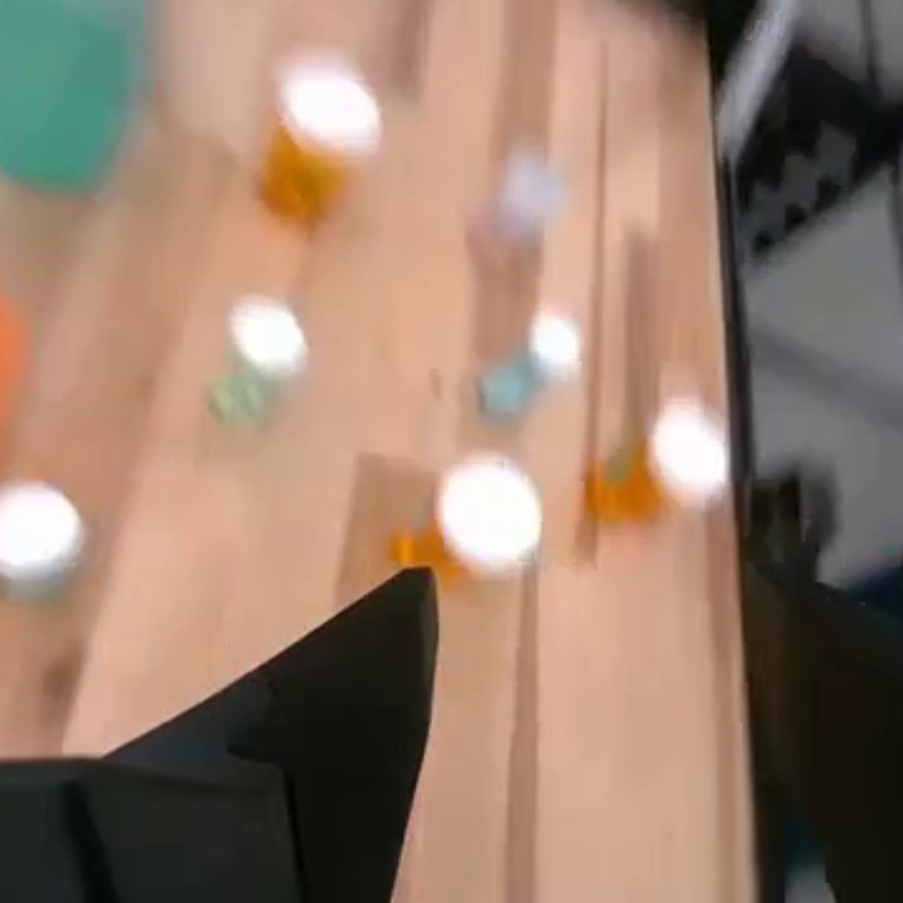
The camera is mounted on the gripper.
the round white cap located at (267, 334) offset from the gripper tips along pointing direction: 21 cm
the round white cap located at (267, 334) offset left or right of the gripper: left by 10 cm
